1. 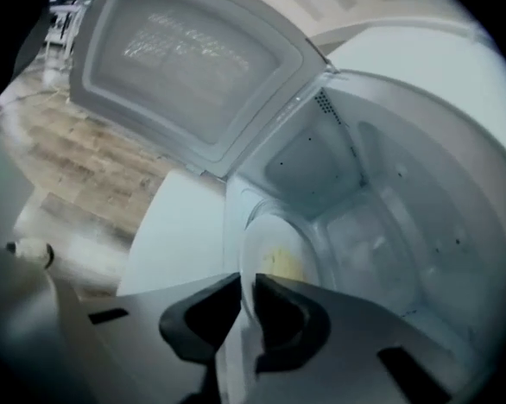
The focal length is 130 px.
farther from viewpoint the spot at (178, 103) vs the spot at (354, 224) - The spot at (354, 224).
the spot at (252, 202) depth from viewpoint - 198 millimetres.
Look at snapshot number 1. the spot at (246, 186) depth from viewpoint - 212 millimetres.
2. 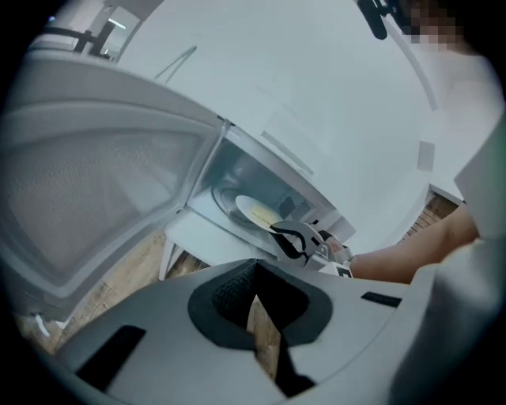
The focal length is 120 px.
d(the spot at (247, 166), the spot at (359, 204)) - 725 millimetres.
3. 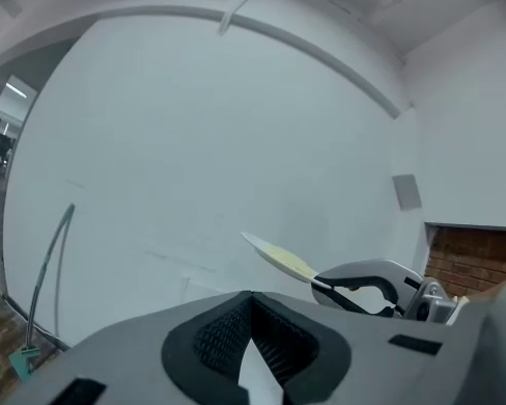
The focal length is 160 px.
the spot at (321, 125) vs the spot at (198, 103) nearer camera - The spot at (198, 103).
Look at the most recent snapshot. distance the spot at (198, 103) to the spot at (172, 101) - 104 millimetres.
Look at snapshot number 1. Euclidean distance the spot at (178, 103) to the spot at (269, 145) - 138 millimetres.
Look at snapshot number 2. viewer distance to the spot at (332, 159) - 520 millimetres.
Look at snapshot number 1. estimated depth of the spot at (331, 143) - 186 millimetres.
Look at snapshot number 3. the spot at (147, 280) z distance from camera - 465 millimetres.
